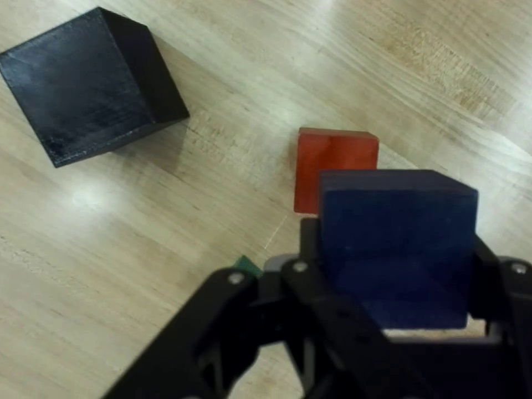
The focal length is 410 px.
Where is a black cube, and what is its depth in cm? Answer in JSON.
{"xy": [78, 88], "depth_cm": 22.8}
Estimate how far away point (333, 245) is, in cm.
14.3
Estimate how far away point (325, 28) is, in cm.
28.4
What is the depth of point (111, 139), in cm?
23.6
